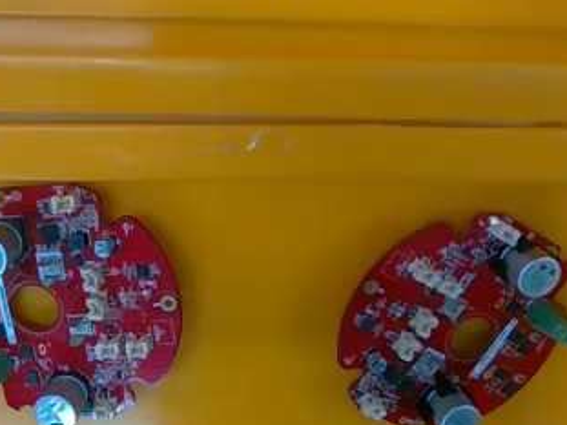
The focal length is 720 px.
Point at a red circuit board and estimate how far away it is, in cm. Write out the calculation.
Pixel: (387, 307)
Edges: (338, 349), (529, 301)
Size in pixels = √((529 - 338)² + (349 - 301)²) = 197 px
Real size ≈ 7.5 cm
Depth = focal length · real size / size in pixels = 720 · 7.5 / 197 = 27.4 cm
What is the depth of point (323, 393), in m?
0.285
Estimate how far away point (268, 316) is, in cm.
27.3
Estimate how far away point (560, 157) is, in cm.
19.0
